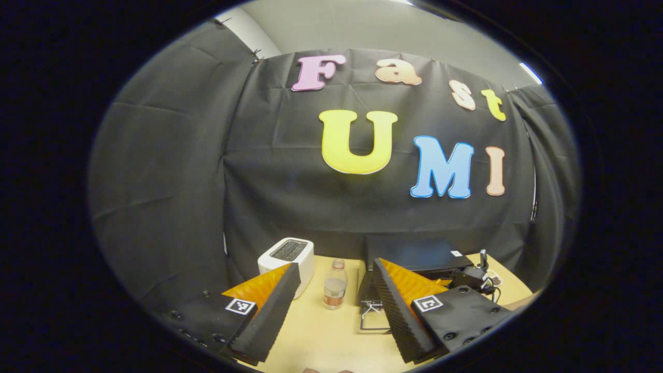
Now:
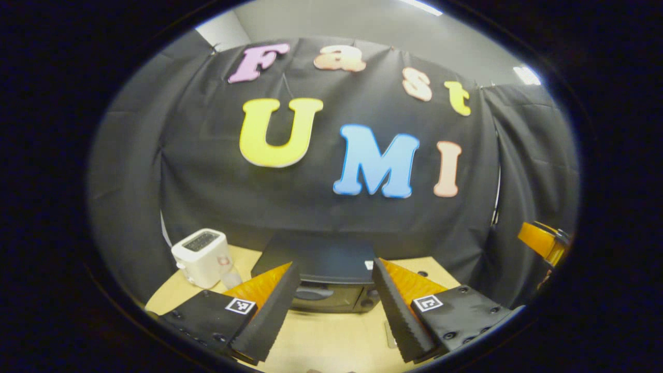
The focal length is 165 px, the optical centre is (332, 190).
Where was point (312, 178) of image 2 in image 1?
[389, 184]
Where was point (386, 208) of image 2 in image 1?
[451, 208]
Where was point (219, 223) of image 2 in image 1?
[295, 231]
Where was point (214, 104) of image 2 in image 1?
[282, 113]
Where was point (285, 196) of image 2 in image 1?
[368, 202]
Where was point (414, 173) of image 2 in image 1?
[472, 176]
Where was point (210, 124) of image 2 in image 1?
[281, 132]
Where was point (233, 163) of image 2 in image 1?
[312, 171]
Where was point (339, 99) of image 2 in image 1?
[406, 111]
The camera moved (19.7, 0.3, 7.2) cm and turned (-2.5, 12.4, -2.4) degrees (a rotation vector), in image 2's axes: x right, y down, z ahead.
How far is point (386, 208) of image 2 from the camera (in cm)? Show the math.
Same point in image 1: (451, 208)
Lens distortion: too large to triangulate
Depth by eye ~ 73.4 cm
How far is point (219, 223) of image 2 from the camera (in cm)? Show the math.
Same point in image 1: (295, 231)
Lens distortion: too large to triangulate
Depth by eye ~ 67.8 cm
